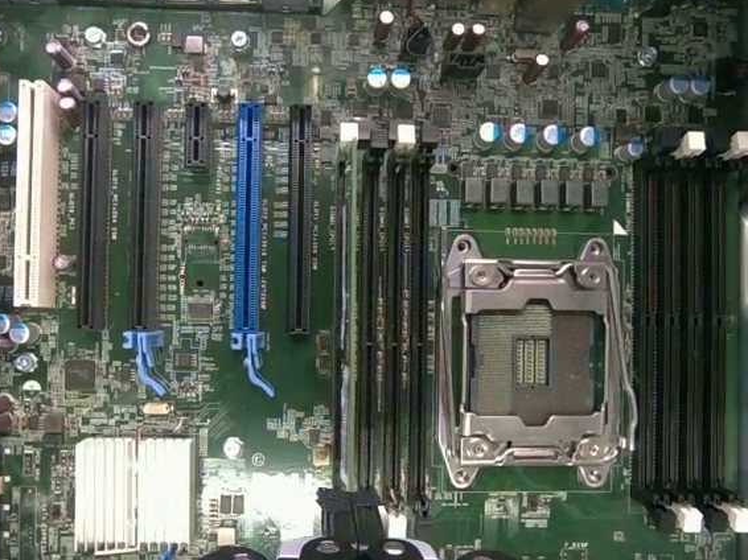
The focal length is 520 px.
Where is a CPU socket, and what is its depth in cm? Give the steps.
Pixel: (534, 392)
Edge pixels: (537, 260), (537, 464)
Size in the image = 464 - 260 = 204 px
Real size ≈ 8.3 cm
Distance = focal length · real size / size in the image = 520 · 8.3 / 204 = 21.2 cm
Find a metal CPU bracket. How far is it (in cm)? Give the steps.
Pixel: (493, 287)
Edge pixels: (535, 261), (537, 464)
Size in the image = √((537 - 535)² + (464 - 261)²) = 203 px
Real size ≈ 8.3 cm
Distance = focal length · real size / size in the image = 520 · 8.3 / 203 = 21.3 cm
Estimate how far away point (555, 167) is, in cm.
21.7
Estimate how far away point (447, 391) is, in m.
0.212
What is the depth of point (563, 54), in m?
0.218
